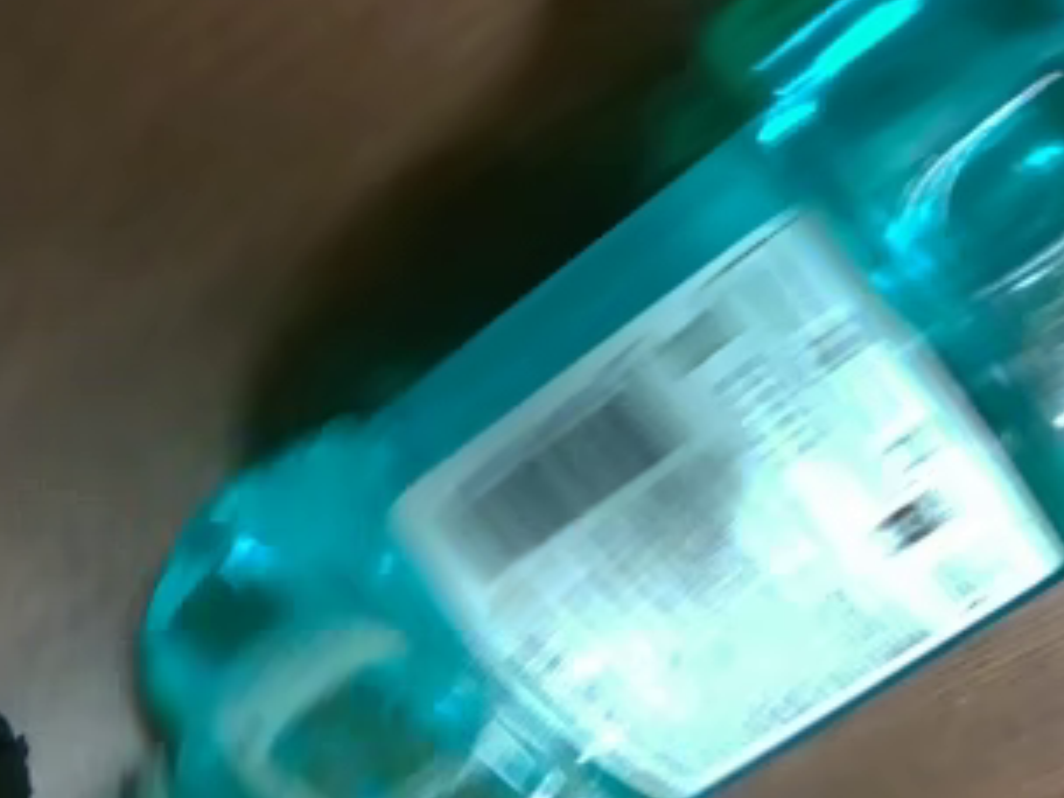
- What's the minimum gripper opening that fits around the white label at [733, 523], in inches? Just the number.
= 2.3
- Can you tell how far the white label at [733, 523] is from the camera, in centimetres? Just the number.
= 12.1
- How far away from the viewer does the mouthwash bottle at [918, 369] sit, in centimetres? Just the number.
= 11.8
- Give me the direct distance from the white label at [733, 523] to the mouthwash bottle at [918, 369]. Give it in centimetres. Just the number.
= 2.5
